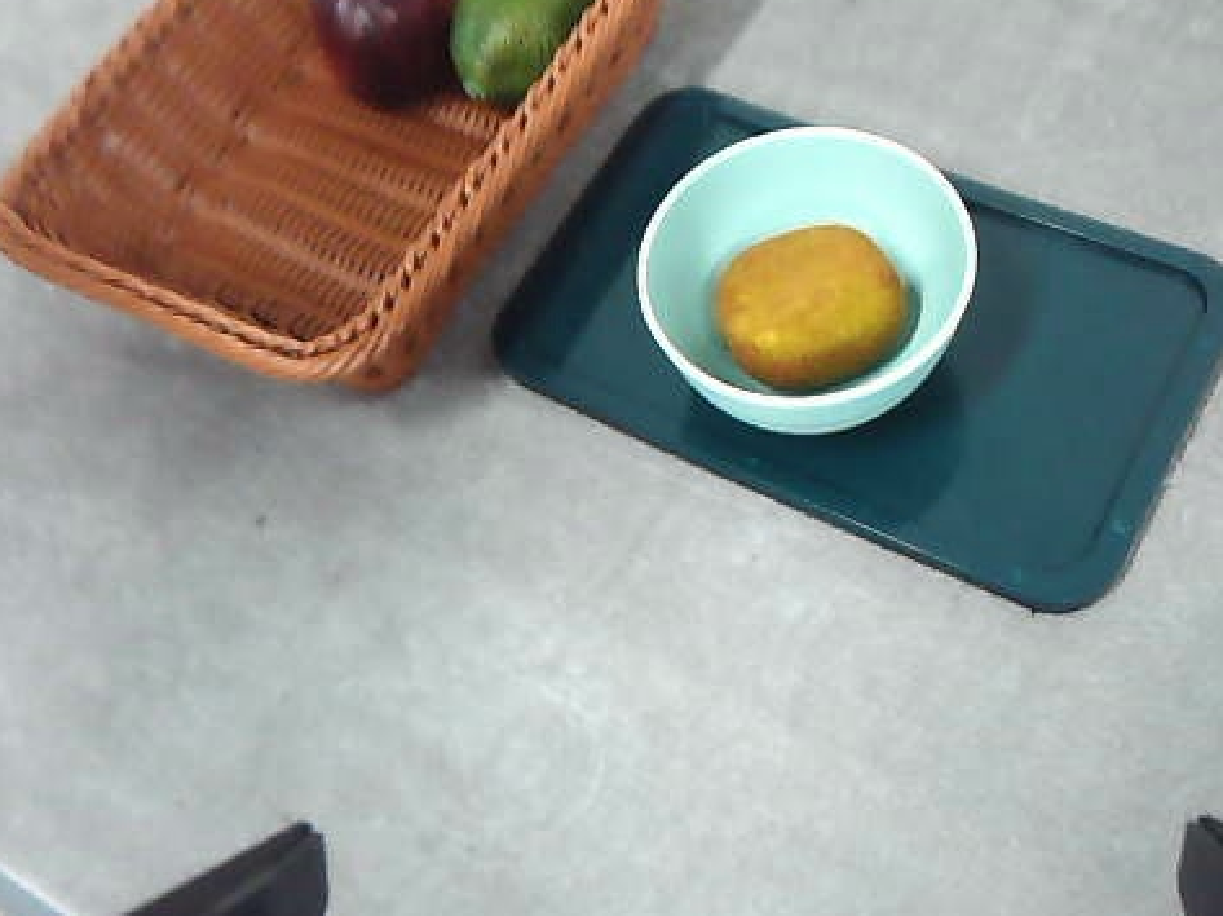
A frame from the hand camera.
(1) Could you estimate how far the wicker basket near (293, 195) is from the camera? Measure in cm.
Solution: 51.5 cm.
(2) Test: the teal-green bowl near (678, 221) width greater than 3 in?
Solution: Yes.
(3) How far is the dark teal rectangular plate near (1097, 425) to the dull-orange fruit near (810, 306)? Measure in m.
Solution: 0.118 m.
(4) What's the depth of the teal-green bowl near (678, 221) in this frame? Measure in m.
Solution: 0.435 m.
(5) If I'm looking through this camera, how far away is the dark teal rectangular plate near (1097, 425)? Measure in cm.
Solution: 43.9 cm.
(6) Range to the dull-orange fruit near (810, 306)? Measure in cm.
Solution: 41.7 cm.
